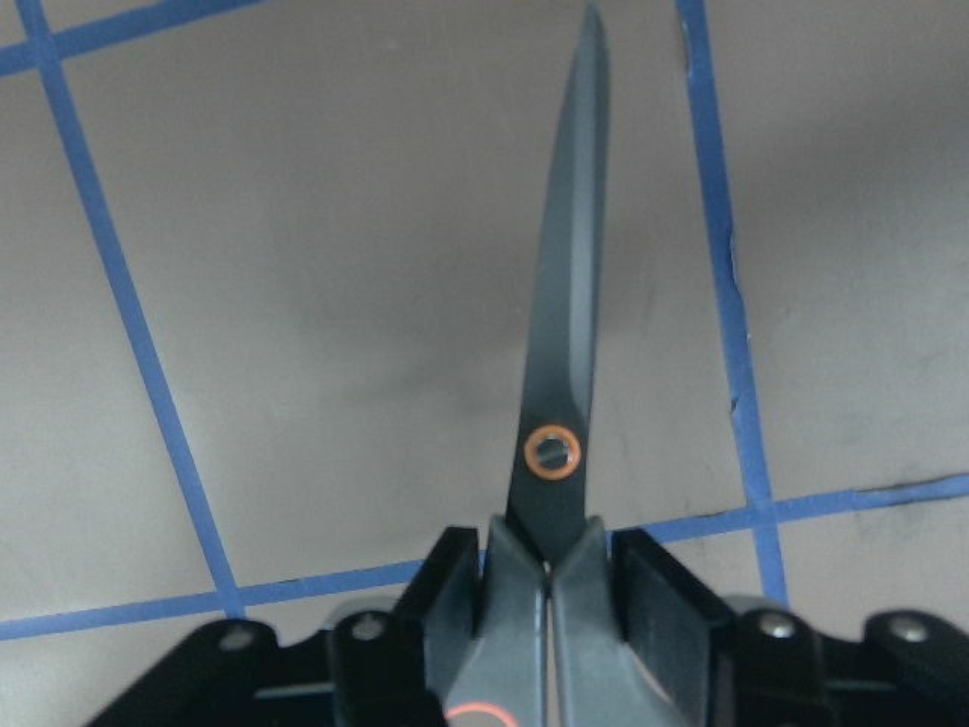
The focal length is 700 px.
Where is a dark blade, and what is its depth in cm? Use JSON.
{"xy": [547, 492], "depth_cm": 13.9}
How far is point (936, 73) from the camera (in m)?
0.25
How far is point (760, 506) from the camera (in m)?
0.29
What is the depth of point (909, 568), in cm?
29.4
